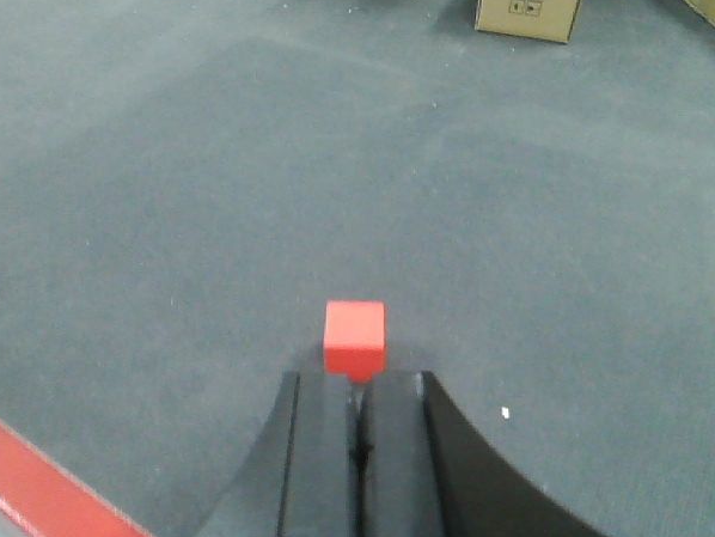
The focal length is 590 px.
Using depth, how far is the magnetic block at (353, 339) from the red strip at (42, 500)? Tell me briefly.
Answer: About 183 millimetres apart.
How far is the magnetic block at (353, 339) from where the picture was taken? Tell me briefly.
Answer: Depth: 348 millimetres.
The spot at (349, 183) or the red strip at (42, 500): which one is nearer the camera? Tell me briefly.
Answer: The red strip at (42, 500) is in front.
Is the spot at (240, 233) nearer to the point the photo was taken from than the spot at (63, 370)? (Y/N)
Answer: N.
Which lies at the greater depth: the spot at (318, 48) or the spot at (77, 367)? Tell me briefly.
Answer: It would be the spot at (318, 48).
Find out if the spot at (319, 447) is farther than 44 millimetres from the camera
(Y/N)
Answer: Y.
How far off is the spot at (318, 48) from the spot at (349, 183)? Tell me briefly.
Answer: Around 272 millimetres.
